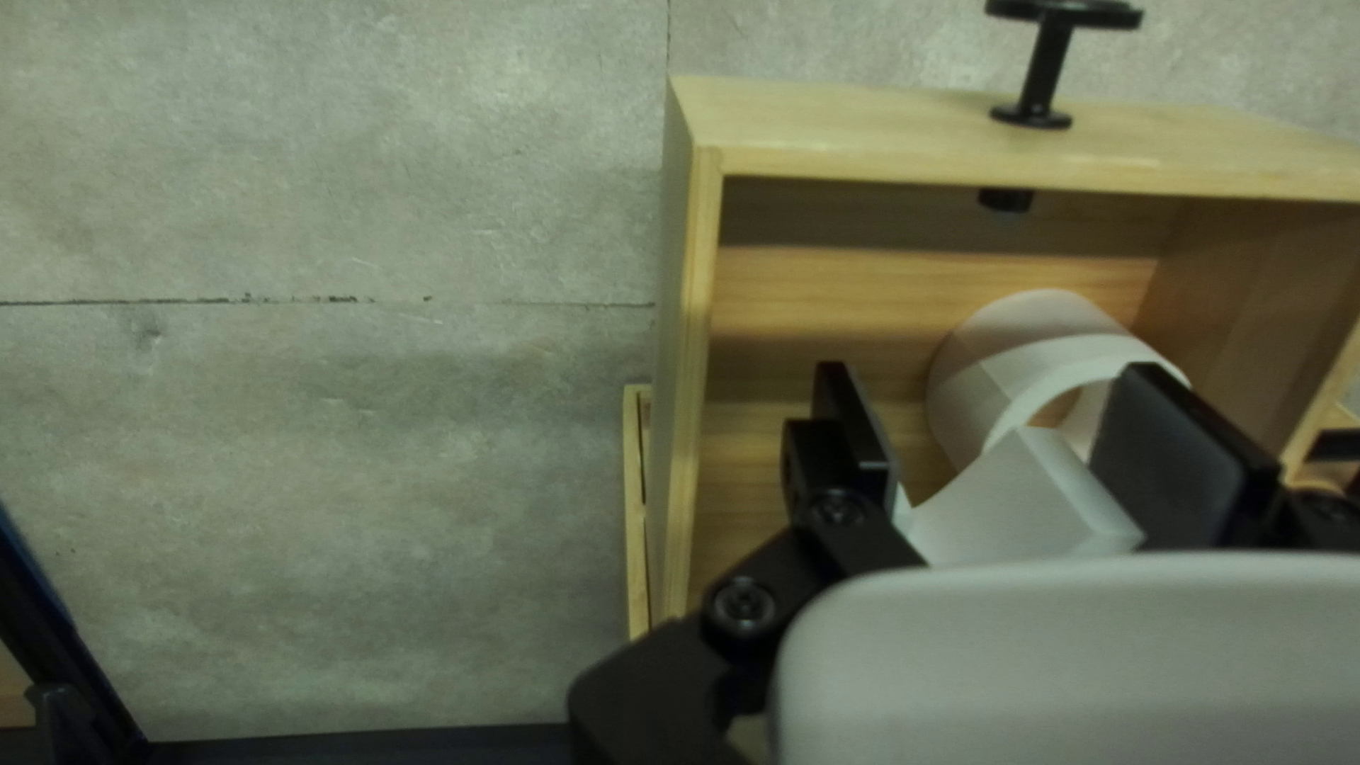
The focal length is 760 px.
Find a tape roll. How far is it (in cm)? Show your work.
Location: (1041, 346)
Edges: (942, 448), (1117, 322)
Size in the image = sqrt((1117 - 942)^2 + (448 - 322)^2) = 216 px
Real size ≈ 5.9 cm
Depth = focal length * real size / size in the image = 760 * 5.9 / 216 = 20.8 cm
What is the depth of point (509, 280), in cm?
30.6
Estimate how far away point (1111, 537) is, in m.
0.144
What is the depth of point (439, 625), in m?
0.426
